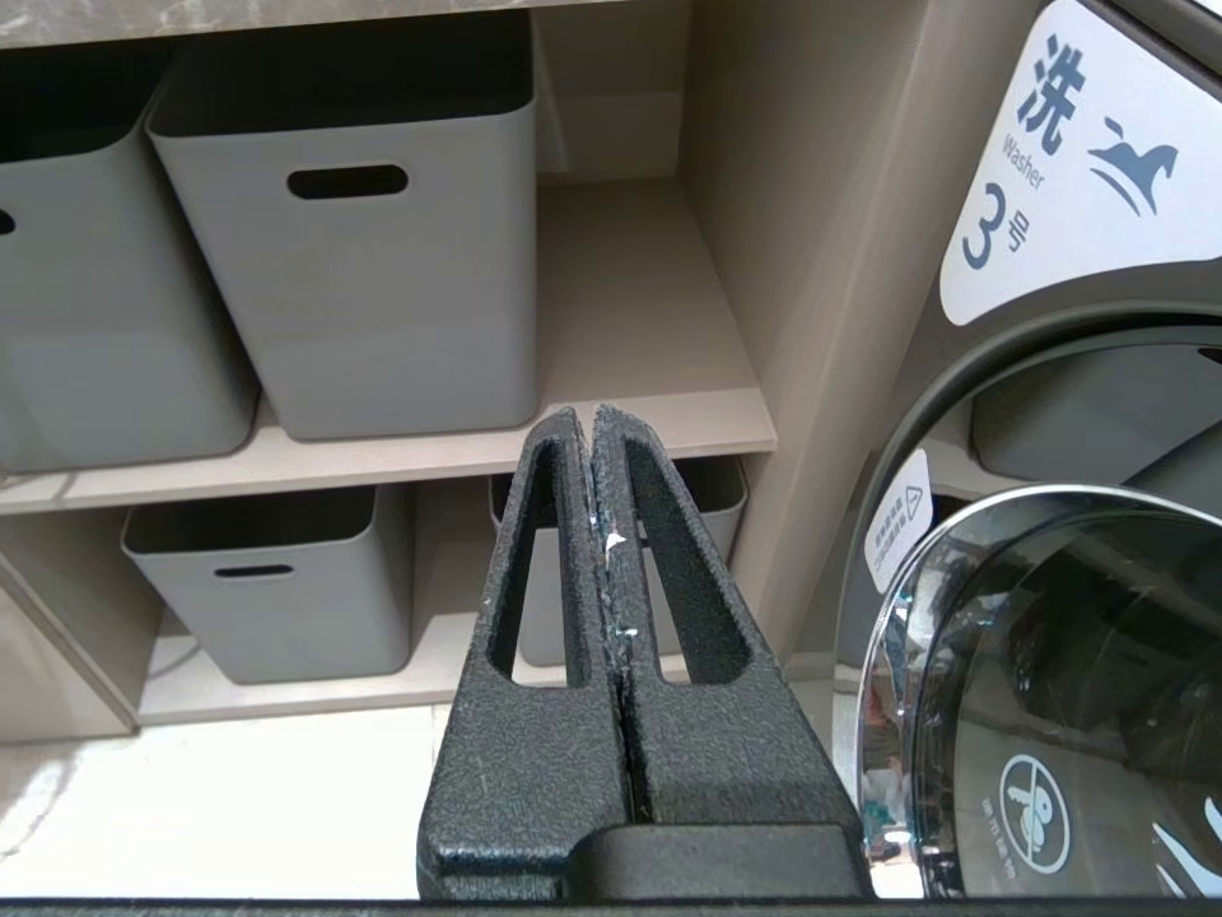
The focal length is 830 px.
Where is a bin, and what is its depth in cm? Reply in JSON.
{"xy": [298, 170], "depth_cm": 52.6}
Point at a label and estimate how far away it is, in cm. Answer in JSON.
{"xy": [1124, 176], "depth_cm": 29.0}
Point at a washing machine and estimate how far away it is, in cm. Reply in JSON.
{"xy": [1085, 651], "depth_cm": 37.0}
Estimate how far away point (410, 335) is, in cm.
64.2
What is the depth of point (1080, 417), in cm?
34.3
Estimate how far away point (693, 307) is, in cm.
84.4
